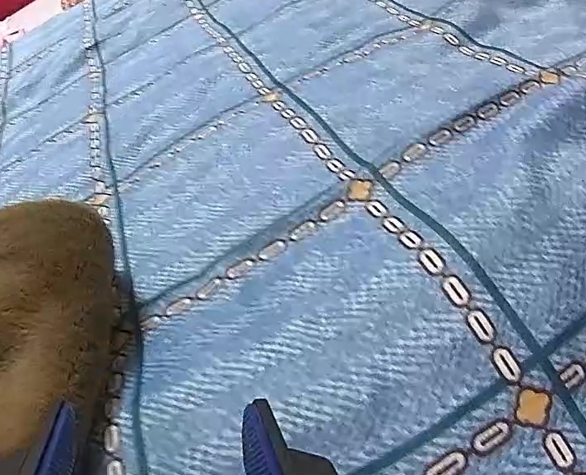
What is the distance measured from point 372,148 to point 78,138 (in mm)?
250

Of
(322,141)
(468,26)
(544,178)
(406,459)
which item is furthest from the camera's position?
(468,26)

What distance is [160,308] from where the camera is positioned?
217 mm

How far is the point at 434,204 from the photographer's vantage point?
0.202 metres

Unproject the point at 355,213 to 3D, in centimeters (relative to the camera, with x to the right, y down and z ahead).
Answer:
(2.7, -1.1, 21.8)

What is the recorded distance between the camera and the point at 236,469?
139 mm

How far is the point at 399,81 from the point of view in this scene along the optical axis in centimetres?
29.2

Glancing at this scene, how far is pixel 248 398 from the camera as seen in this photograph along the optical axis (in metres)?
0.157

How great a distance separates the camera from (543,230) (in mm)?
170

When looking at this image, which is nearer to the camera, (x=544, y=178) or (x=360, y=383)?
(x=360, y=383)

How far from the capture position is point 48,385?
0.489 ft

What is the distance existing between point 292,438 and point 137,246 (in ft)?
0.496

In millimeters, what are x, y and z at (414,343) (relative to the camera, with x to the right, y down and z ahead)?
(40, 32, 156)

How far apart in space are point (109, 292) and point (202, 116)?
0.587 feet

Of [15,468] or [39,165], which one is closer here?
[15,468]

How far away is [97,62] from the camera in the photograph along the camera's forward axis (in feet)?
1.625

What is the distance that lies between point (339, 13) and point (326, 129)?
0.546 ft

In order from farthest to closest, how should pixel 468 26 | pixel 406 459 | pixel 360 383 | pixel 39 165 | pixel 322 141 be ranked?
pixel 39 165 > pixel 468 26 > pixel 322 141 > pixel 360 383 > pixel 406 459

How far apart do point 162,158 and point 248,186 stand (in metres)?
0.084

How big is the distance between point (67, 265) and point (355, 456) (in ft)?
0.432

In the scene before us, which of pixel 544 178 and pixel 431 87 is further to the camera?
pixel 431 87

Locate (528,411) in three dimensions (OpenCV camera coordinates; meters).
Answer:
(0.071, 0.046, 0.128)

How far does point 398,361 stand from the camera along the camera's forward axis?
153mm
